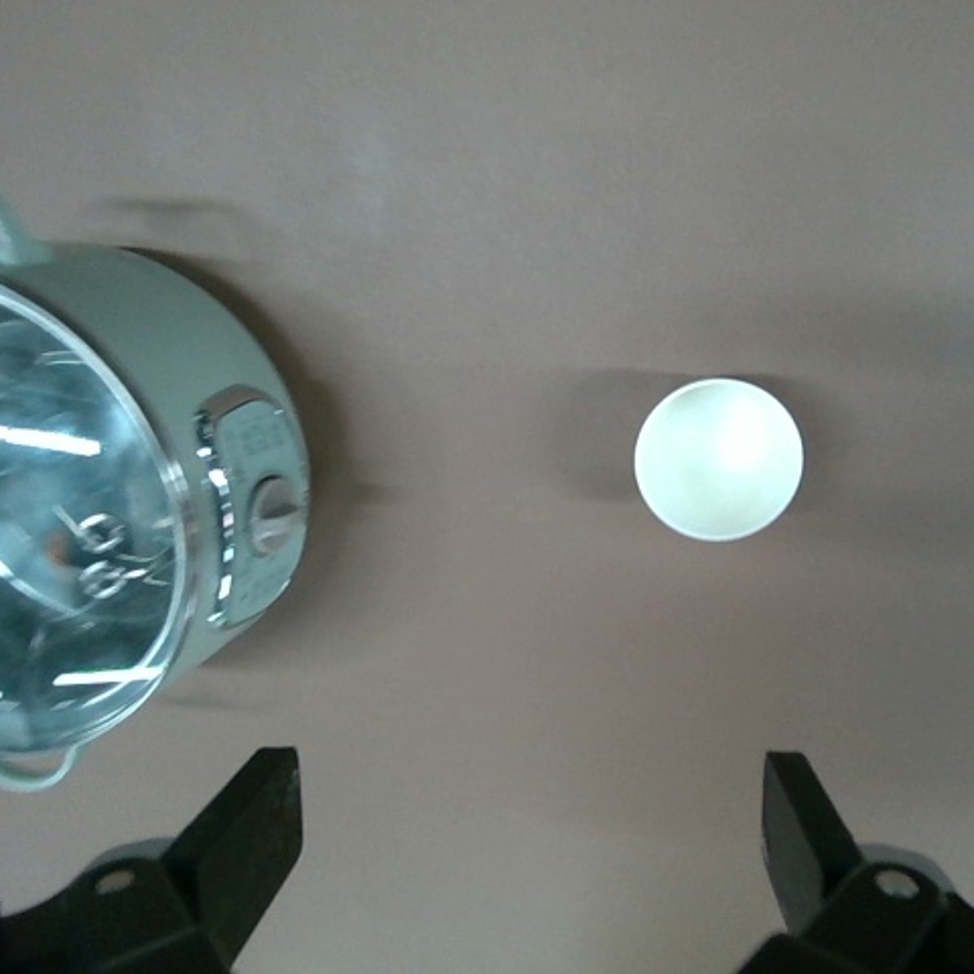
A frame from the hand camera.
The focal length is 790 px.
The distance separating the steel pot at 149,368 from the fingertips is 28 centimetres.
